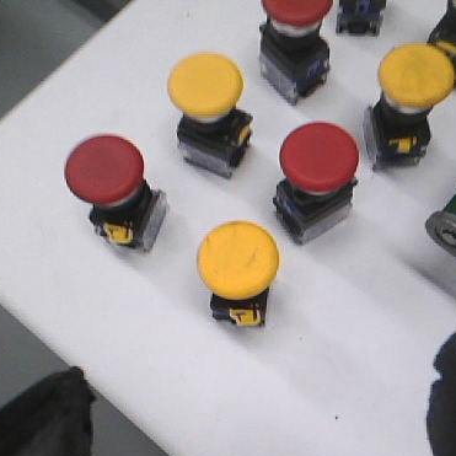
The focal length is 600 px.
Question: For the yellow button located at 239,252, the stationary target, which direction must the red button located at 105,166 be moved horizontally in the image?
Answer: Right.

Question: Quick check: is the red button located at 105,166 too wide for fingers that open to 20 mm?
Answer: Yes.

Question: Down or up in the picture: which way must the red button located at 105,166 go to end up at the yellow button located at 239,252?
Answer: Down.

Question: Do you think the yellow button located at 239,252 is too wide for the gripper fingers if they open to 20 mm?
Answer: Yes.

